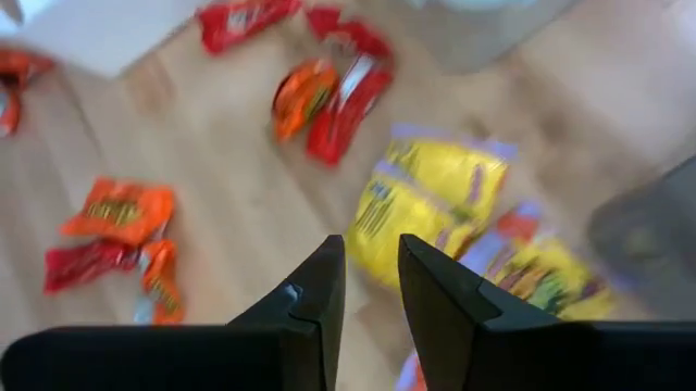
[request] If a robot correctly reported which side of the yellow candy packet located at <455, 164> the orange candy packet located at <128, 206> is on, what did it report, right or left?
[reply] Left.
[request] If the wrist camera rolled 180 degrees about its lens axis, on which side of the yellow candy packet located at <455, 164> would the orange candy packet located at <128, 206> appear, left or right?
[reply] Right.
